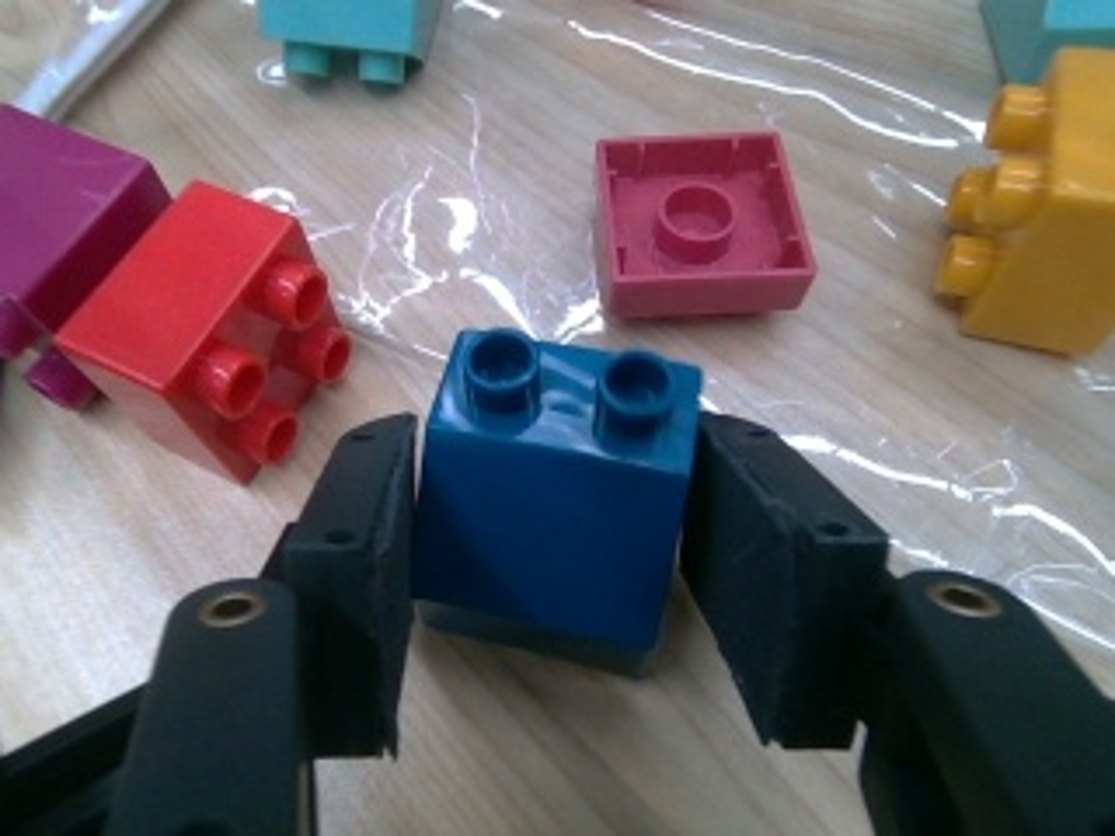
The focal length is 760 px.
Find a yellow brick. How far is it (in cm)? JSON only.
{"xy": [1092, 207], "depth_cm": 9.8}
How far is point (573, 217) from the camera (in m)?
0.14
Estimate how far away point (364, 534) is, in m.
0.07
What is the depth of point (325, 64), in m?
0.16
